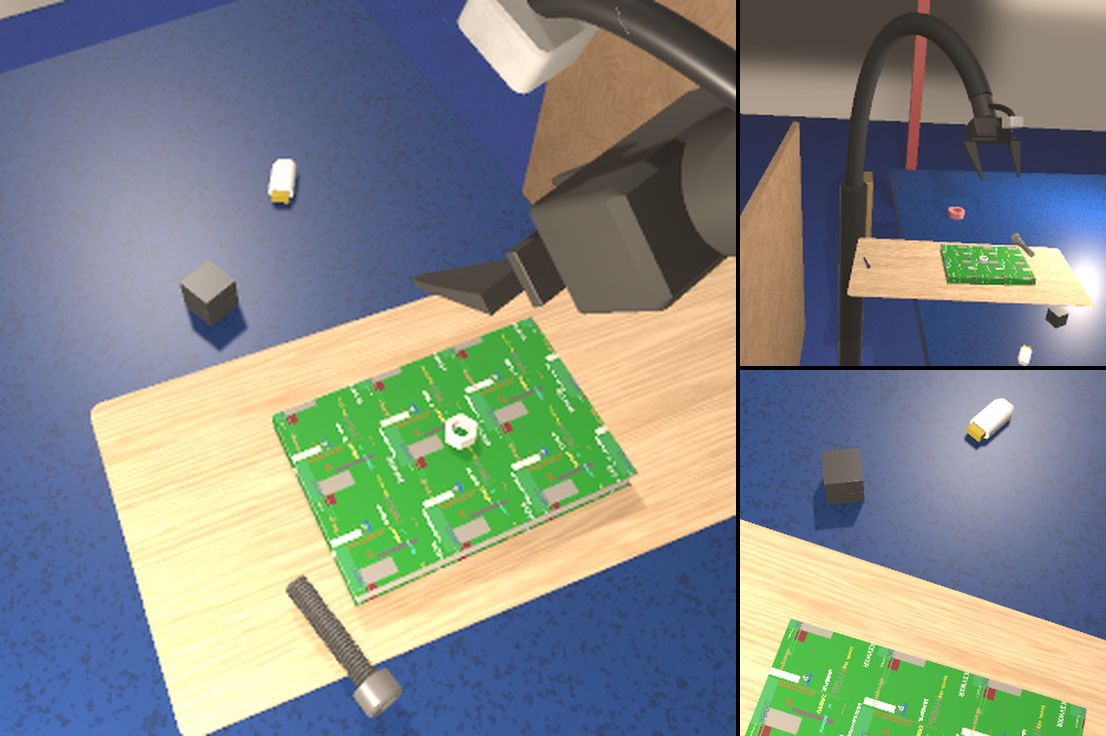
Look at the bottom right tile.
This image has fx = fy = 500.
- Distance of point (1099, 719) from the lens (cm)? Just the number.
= 33.5
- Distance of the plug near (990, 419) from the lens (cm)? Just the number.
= 41.9
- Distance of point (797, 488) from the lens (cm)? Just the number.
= 39.2
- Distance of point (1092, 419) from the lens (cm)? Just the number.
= 44.0
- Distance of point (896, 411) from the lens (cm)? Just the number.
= 43.0
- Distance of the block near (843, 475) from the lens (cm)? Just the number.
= 36.7
